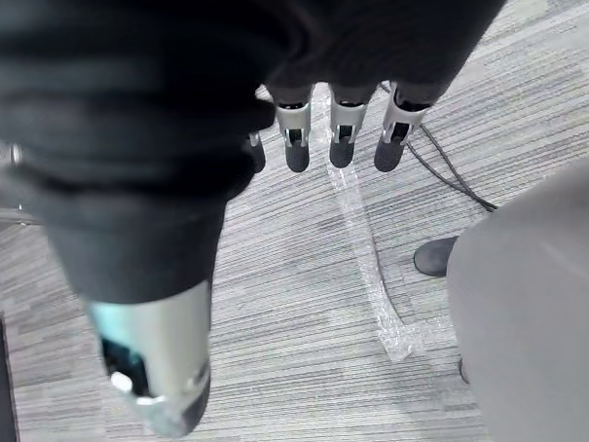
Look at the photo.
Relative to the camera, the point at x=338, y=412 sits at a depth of 58.8 cm.
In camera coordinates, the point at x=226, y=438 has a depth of 66.4 cm.
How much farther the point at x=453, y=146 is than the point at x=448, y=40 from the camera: 48.2 cm.
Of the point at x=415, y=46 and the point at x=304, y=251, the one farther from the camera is the point at x=304, y=251.
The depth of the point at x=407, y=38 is 7.1 cm.
